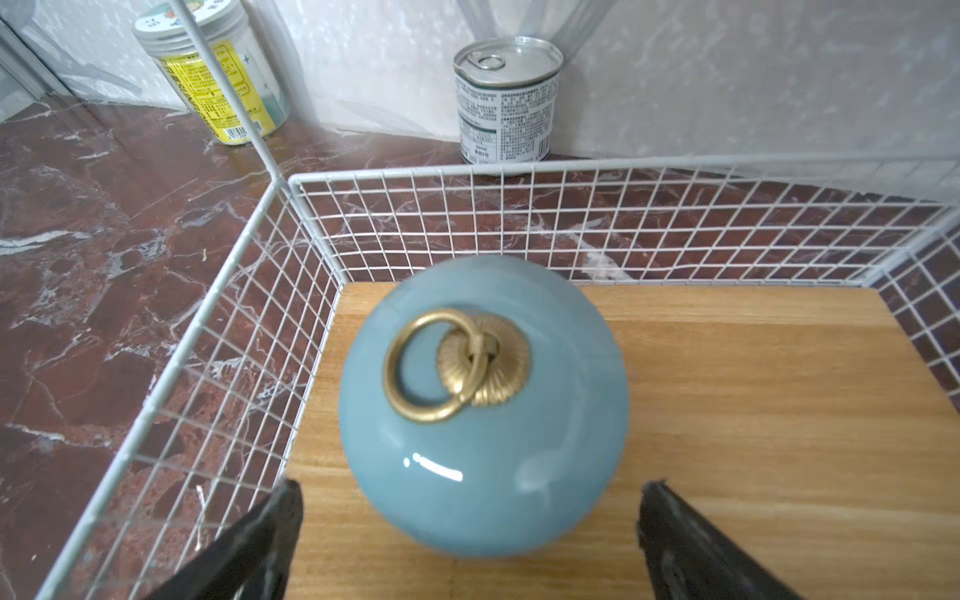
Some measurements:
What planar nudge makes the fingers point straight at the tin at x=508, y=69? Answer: You'd go 2.4 cm to the right and 11.7 cm up.
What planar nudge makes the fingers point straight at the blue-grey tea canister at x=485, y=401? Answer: You'd go 0.3 cm to the right and 3.7 cm up.
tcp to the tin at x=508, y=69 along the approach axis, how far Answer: 20.4 cm forward.
